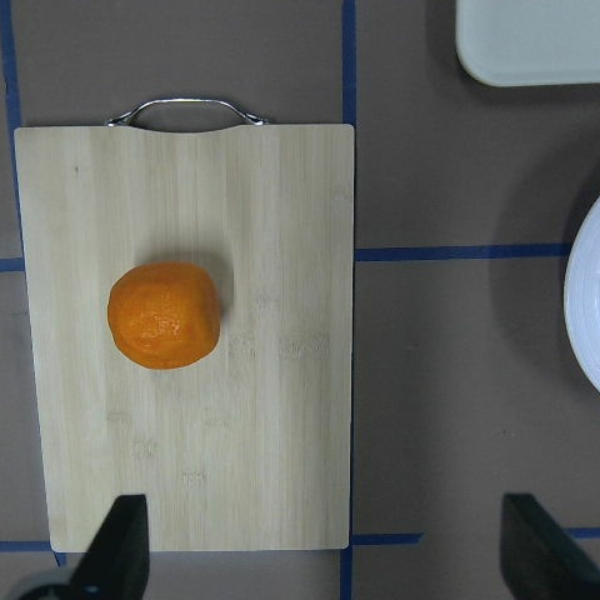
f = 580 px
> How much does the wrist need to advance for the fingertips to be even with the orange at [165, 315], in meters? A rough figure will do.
0.21 meters
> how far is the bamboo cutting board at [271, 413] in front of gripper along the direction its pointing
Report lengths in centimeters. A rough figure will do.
28 centimeters
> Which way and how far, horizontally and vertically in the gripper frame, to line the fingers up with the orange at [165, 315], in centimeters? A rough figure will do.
8 centimeters to the left, then 3 centimeters up
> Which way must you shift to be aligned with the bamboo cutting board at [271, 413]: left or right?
Left
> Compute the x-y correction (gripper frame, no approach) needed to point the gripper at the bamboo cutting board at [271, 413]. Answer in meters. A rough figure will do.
0.01 meters to the left, then 0.06 meters down
